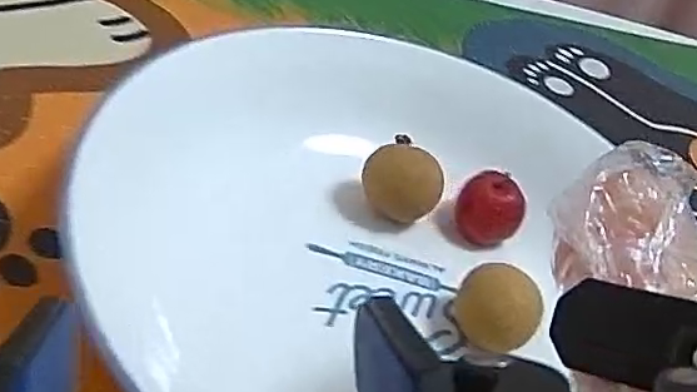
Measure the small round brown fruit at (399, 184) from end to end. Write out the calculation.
Actual size ≈ 2.6 cm
Edges: (376, 212), (428, 151)
Size in the image = sqrt((428 - 376)^2 + (212 - 151)^2) = 80 px
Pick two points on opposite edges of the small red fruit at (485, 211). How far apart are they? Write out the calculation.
Actual size ≈ 2.5 cm
Edges: (461, 236), (514, 183)
Size in the image = sqrt((514 - 461)^2 + (236 - 183)^2) = 75 px
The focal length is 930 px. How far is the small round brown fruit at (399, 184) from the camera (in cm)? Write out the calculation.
Depth = focal length * actual size / size in the image = 930 * 2.6 / 80 = 30.2 cm
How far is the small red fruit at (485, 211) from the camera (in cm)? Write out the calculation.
Depth = focal length * actual size / size in the image = 930 * 2.5 / 75 = 31.0 cm
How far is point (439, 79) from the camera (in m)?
0.334
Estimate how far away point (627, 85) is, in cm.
44.7
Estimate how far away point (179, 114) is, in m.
0.289
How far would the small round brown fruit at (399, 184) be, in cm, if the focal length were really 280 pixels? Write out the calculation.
Depth = focal length * actual size / size in the image = 280 * 2.6 / 80 = 9.1 cm
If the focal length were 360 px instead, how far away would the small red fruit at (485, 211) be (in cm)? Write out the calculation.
Depth = focal length * actual size / size in the image = 360 * 2.5 / 75 = 12.0 cm
